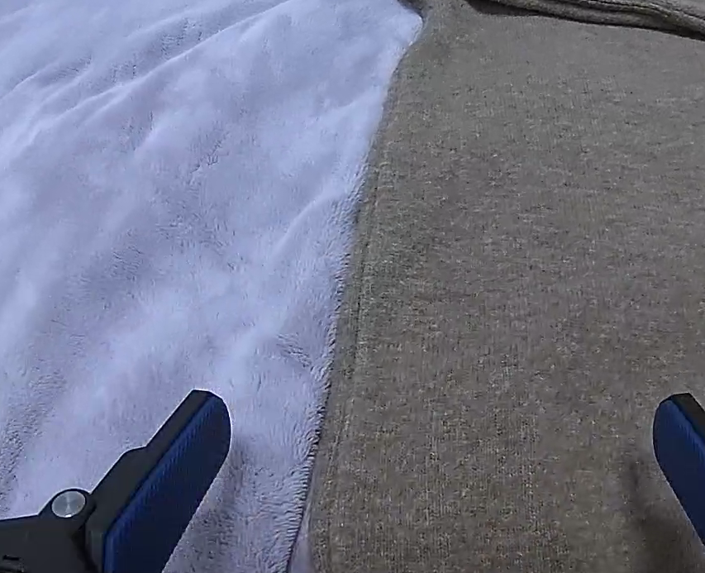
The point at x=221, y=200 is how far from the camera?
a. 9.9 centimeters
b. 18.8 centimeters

b. 18.8 centimeters

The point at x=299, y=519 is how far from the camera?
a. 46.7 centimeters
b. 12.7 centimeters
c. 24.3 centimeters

b. 12.7 centimeters

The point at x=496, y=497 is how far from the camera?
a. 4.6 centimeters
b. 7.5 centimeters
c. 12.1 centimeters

c. 12.1 centimeters

